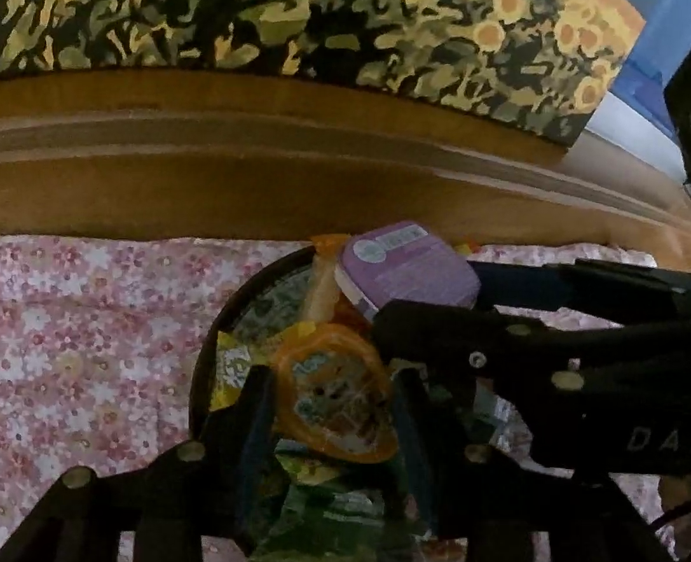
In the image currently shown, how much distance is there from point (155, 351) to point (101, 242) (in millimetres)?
56

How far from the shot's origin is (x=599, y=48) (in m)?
0.179

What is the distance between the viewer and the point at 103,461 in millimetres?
126

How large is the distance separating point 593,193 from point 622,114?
0.173 meters

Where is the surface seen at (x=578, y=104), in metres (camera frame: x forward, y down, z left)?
(0.217, -0.121, -0.164)

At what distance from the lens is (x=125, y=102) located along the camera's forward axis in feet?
0.426

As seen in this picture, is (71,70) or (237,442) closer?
(237,442)

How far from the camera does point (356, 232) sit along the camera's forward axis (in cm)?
20.4

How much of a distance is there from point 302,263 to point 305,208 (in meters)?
0.027

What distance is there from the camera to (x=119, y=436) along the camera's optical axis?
0.439ft

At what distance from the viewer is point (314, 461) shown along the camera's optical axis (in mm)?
128

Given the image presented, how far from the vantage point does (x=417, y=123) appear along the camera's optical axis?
0.188 m

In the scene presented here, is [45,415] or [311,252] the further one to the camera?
[311,252]

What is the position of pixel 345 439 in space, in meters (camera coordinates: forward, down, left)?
(0.119, 0.051, 0.000)

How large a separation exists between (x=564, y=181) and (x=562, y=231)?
0.046 meters

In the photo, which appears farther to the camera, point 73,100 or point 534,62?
point 534,62

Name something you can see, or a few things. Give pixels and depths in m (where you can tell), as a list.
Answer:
- orange jelly cup (328,391): 0.119 m
- wooden ledge (156,161): 0.137 m
- green packet (328,543): 0.112 m
- tin (407,273)
- dark round tray (220,327): 0.160 m

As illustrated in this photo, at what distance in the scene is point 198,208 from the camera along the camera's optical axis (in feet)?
0.533
